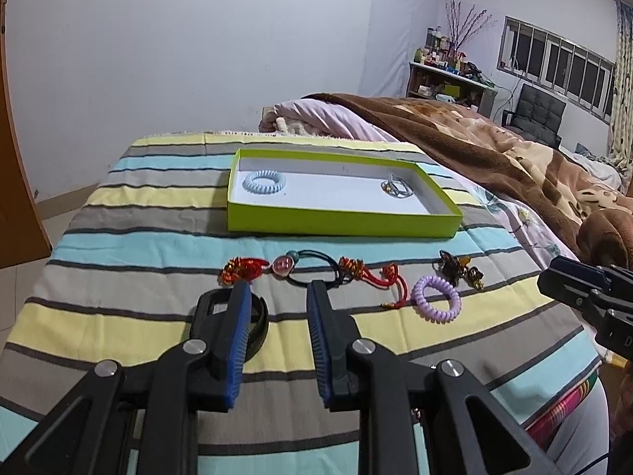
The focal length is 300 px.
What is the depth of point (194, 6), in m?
1.04
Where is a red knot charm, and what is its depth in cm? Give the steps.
Position in the image: (242, 268)
Edges: (221, 271), (264, 271)
Span in the image = 264 − 221 = 43 px
True span ≈ 3.7 cm
Depth = focal length × true span ÷ span in the image = 300 × 3.7 ÷ 43 = 25.8 cm
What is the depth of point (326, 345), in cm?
7.8
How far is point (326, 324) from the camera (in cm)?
8.6
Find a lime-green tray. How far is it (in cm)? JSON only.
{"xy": [344, 225], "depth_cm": 30.0}
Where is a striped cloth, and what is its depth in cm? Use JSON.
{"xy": [127, 267], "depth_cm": 24.2}
